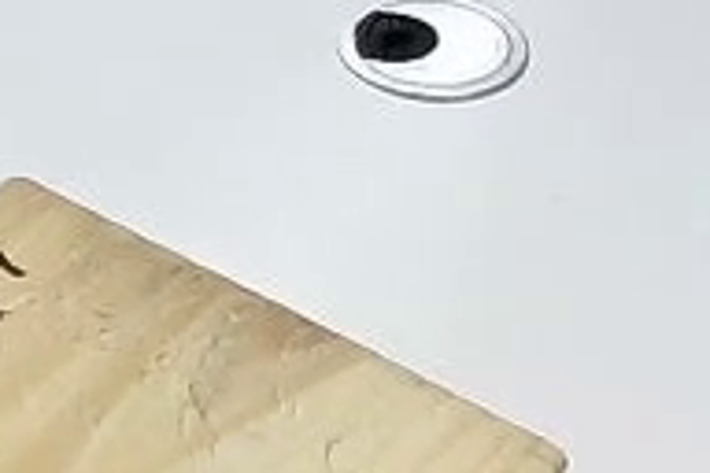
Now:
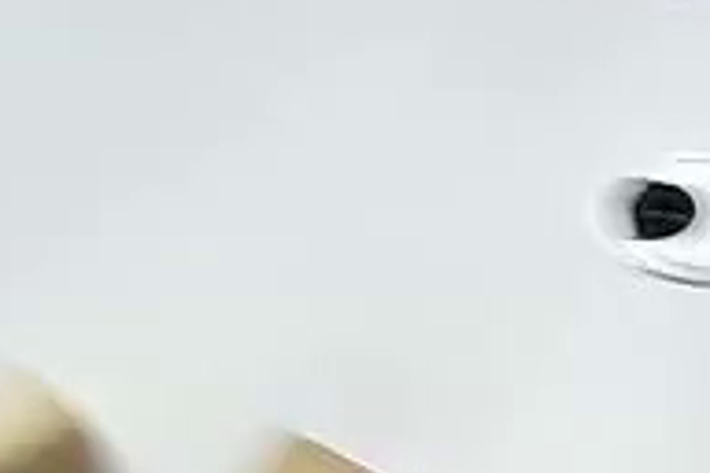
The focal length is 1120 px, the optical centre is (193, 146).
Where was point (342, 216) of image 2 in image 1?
[88, 11]
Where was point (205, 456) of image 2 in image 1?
out of view
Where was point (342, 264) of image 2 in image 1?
[82, 52]
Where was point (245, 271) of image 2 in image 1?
out of view
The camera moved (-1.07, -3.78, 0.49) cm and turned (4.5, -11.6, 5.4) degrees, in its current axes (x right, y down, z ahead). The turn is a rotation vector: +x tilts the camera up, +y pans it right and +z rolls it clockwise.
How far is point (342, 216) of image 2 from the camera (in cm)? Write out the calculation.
In image 1: (88, 11)
Lens distortion: small
Corrected for the turn = (88, 11) rotated by (-4.5, 11.6, -5.4) degrees = (307, 99)
Parallax in y = 99 - 216 = -117 px
Pixels from centre = 99 - 146 = -47 px
Depth = (focal length * move down - pixels from centre * move ahead) / parallax = (1120 * (-3.78) - (-47) * 0.49) / (-117) = (-4233.6 - (-23.03)) / (-117) = -4210.57 / (-117) = 36.0 cm
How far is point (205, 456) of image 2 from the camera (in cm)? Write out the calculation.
In image 1: out of view, so can't triangulate
Depth: about 29.2 cm
